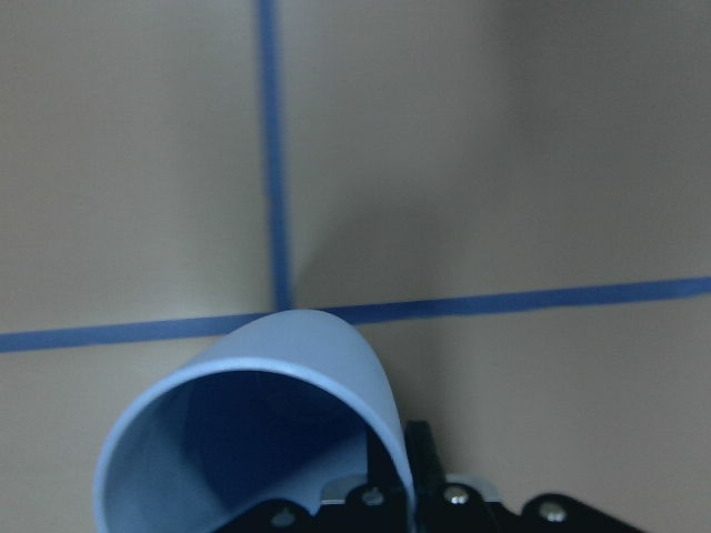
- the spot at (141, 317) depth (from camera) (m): 0.26
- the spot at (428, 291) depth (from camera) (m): 0.26
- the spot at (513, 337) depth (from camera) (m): 0.26
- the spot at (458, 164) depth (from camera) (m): 0.25
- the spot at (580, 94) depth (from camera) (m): 0.25
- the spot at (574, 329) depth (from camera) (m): 0.26
